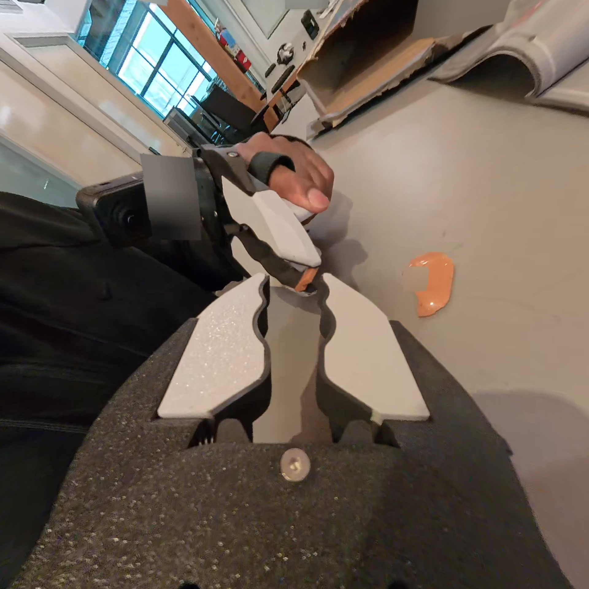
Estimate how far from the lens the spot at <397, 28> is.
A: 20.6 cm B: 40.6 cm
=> B
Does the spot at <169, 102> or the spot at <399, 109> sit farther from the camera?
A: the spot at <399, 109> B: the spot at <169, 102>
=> B
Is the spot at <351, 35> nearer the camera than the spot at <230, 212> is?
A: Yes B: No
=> B
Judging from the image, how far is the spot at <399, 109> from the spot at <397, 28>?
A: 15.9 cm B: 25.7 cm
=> B
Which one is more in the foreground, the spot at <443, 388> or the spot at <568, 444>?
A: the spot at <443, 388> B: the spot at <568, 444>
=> A
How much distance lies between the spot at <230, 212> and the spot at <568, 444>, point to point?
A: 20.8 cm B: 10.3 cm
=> A
